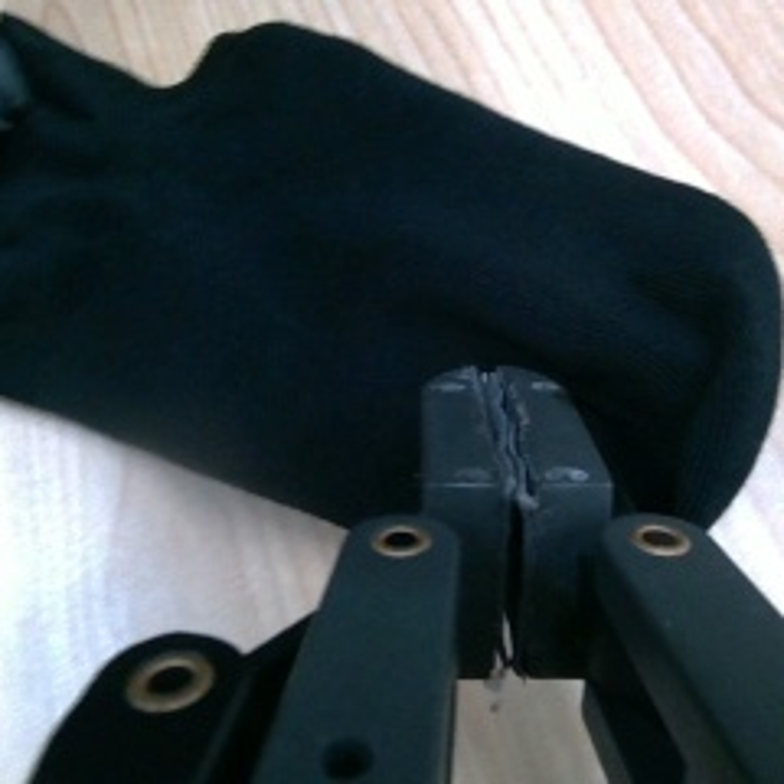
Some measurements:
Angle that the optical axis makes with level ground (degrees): 67°
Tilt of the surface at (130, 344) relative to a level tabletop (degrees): 9°
